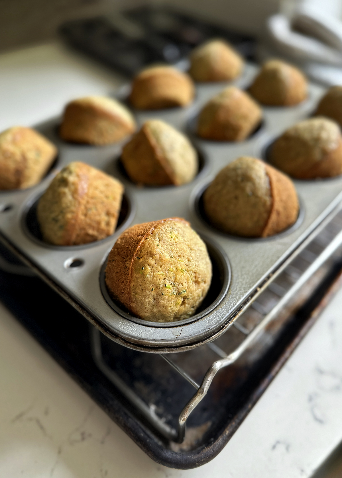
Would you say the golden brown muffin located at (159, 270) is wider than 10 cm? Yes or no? no
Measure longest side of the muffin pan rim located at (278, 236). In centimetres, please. around 7.7 cm
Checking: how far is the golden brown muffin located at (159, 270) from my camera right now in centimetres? around 31.0 cm
